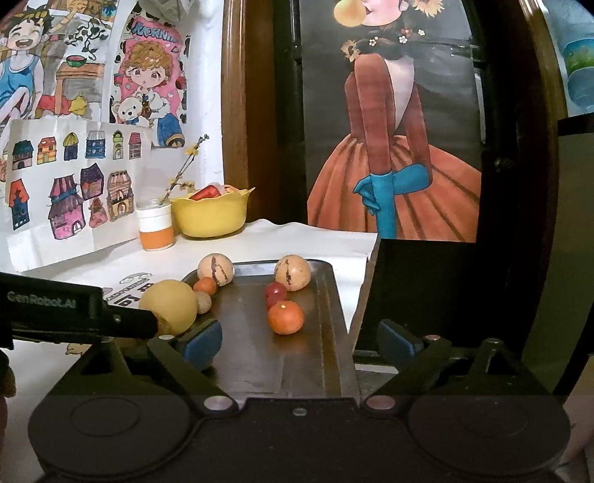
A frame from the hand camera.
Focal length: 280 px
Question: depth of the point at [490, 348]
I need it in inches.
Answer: Somewhere near 2.8 in.

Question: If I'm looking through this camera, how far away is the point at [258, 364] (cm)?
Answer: It's about 20.6 cm away.

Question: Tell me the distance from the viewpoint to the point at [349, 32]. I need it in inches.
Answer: About 27.7 in from the camera.

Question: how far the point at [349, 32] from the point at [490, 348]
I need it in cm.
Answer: About 101.7 cm.

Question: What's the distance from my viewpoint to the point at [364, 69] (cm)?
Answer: Estimated at 73.8 cm.

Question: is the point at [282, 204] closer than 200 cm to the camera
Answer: yes

